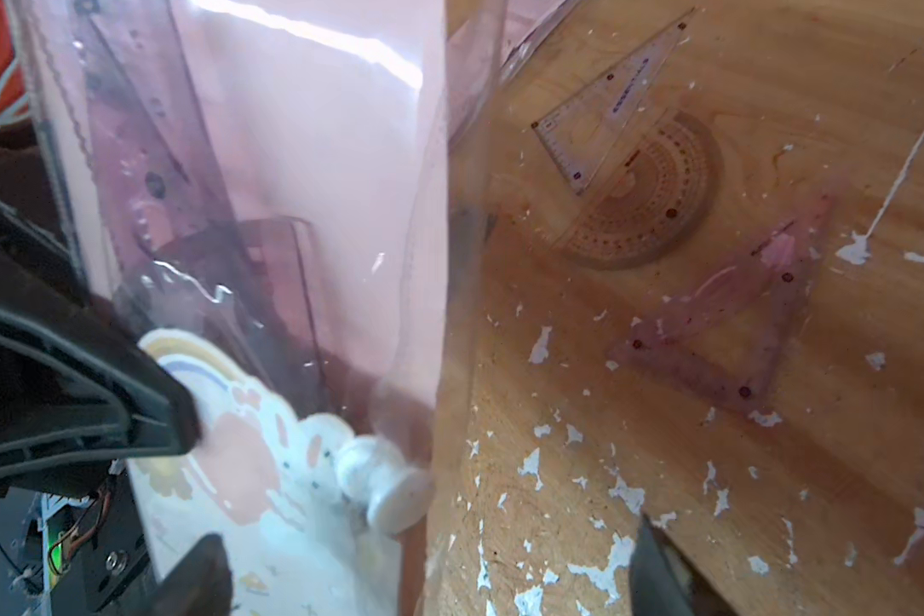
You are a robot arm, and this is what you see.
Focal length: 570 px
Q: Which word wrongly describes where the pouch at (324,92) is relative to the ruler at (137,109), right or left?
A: left
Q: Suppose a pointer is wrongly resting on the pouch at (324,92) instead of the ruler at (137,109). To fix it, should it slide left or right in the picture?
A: left
